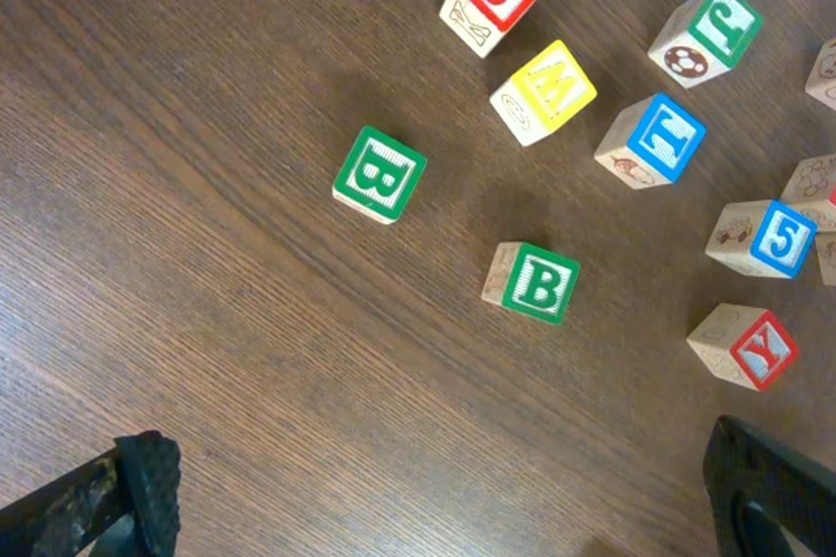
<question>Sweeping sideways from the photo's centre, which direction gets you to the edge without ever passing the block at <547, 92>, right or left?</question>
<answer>Left</answer>
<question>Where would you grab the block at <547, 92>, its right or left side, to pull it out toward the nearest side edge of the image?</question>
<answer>Right</answer>
